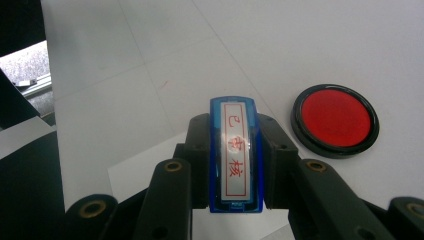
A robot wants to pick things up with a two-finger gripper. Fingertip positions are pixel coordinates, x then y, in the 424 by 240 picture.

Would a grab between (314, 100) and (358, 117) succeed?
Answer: No

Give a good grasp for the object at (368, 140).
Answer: [[288, 94], [379, 155]]

